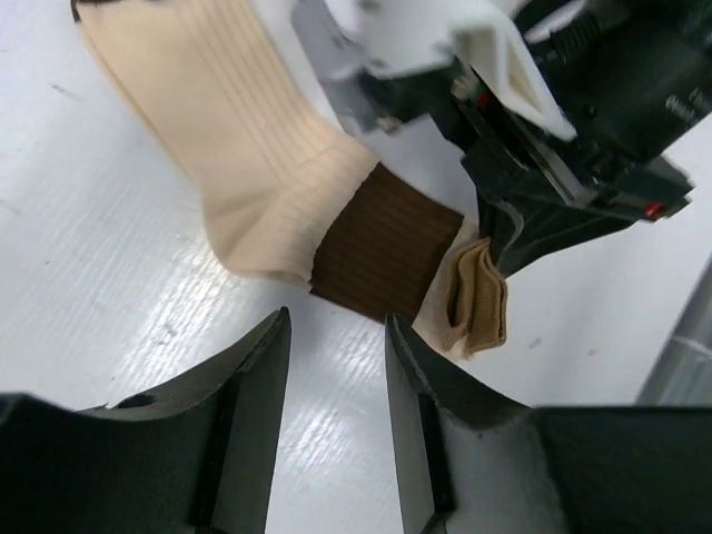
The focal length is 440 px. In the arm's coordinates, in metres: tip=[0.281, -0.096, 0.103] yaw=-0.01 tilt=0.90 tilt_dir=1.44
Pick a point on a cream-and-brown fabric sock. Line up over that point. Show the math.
Cream-and-brown fabric sock: at (303, 208)
Going straight down, the gripper lands at: (319, 302)
Error right in the image ≈ -0.011 m
Error up in the image ≈ 0.051 m
Image right, in the arm's axes = (cos(yaw), sin(yaw)) = (cos(-0.01), sin(-0.01)) = (1.000, -0.010)
Image up, in the arm's axes = (-sin(yaw), cos(yaw)) = (0.010, 1.000)
Move = error right * image right + error up * image up = -0.011 * (1.000, -0.010) + 0.051 * (0.010, 1.000) = (-0.010, 0.051) m
New position = tip + move = (0.281, -0.096) + (-0.010, 0.051) = (0.271, -0.045) m
Length of the move = sqrt((-0.010)^2 + 0.051^2) = 0.052 m
Lined up to begin with (within 0.02 m)? 0.052 >= 0.02, so no
